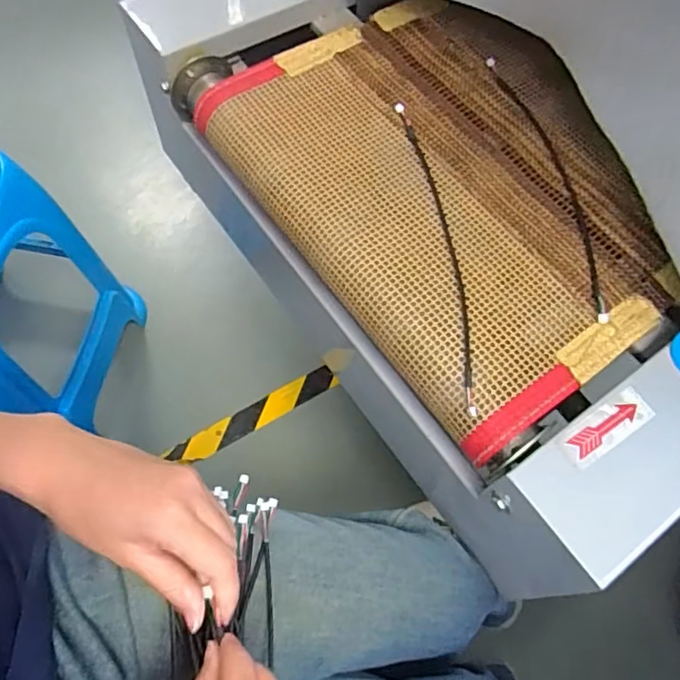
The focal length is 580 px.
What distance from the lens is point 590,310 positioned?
43.8 cm

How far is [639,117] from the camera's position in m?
0.43

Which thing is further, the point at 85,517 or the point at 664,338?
the point at 664,338

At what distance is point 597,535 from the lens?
35.8 cm

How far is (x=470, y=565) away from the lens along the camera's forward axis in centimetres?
49.9

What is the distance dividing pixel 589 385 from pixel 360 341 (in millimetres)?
177

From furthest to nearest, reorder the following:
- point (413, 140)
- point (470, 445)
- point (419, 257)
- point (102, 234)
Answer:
point (102, 234) → point (413, 140) → point (419, 257) → point (470, 445)

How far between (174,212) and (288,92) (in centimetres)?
73.9

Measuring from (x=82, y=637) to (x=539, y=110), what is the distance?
0.55m

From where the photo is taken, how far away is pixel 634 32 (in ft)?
1.34

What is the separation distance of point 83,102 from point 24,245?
0.84m

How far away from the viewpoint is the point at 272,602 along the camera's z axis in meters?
0.43

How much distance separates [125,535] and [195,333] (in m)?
0.90

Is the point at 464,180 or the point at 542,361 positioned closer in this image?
the point at 542,361

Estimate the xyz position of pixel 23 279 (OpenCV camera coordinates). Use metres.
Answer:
(-0.567, -0.109, 1.070)

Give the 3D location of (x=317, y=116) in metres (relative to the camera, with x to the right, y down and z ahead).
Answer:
(-0.019, -0.198, 0.517)

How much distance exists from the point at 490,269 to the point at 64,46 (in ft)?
5.46

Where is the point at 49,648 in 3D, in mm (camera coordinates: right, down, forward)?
(-174, 186, 358)

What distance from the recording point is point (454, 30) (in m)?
0.56

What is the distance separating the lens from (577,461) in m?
0.38

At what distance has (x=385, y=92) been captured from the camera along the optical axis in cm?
52.3

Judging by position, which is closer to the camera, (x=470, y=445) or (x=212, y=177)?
(x=470, y=445)

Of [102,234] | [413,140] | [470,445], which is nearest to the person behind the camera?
[470,445]
